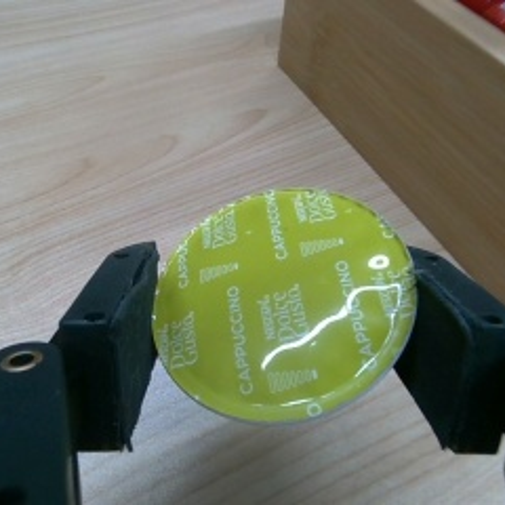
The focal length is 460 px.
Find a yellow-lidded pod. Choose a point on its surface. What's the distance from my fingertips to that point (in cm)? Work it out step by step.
Where the fingertips would meet: pixel (264, 283), depth ~ 11.4 cm
Yellow-lidded pod: pixel (285, 306), depth ~ 7.6 cm
Ahead = object depth - fingertip depth = 7.6 - 11.4 = -3.8 cm
Right of the fingertips ~ 0.0 cm
Down from the fingertips ~ 0.1 cm
Total distance = sqrt(ahead**2 + right**2 + down**2) = sqrt((-3.8)**2 + 0.0**2 + 0.1**2) = 3.8 cm
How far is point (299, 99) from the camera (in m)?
0.25
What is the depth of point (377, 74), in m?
0.19
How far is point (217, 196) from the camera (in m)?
0.20
